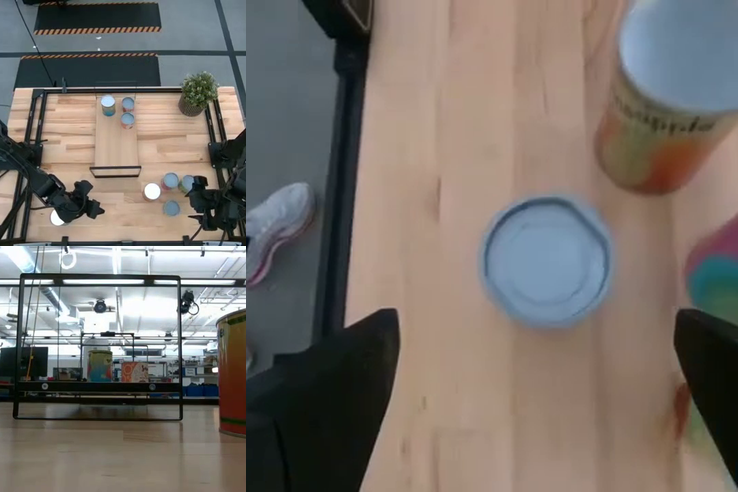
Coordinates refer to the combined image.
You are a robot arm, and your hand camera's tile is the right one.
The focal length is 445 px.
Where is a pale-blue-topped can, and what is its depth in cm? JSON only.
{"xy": [546, 260], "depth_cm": 20.9}
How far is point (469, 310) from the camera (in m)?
0.260
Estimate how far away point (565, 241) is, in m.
0.210
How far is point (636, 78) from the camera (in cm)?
17.7
